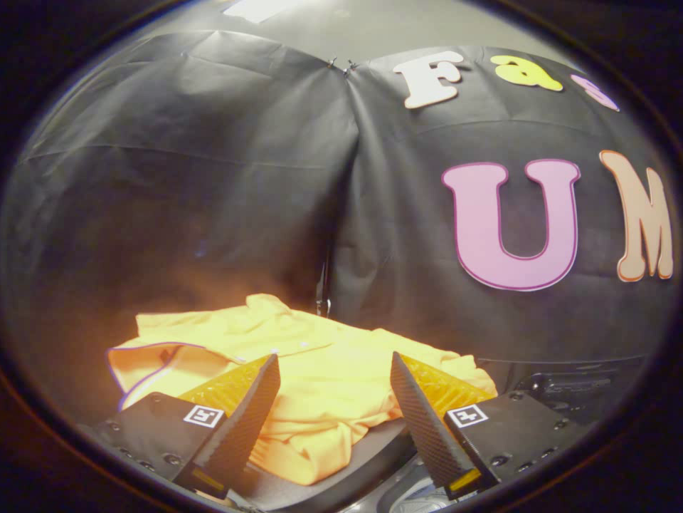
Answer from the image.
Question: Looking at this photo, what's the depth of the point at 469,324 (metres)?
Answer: 0.42 metres

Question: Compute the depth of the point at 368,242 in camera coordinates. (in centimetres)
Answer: 57 centimetres

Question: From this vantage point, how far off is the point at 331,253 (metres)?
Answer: 0.59 metres

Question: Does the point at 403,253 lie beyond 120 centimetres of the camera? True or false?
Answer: false

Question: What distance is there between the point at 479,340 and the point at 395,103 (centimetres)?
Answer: 75 centimetres

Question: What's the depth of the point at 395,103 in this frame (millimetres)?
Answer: 539 millimetres

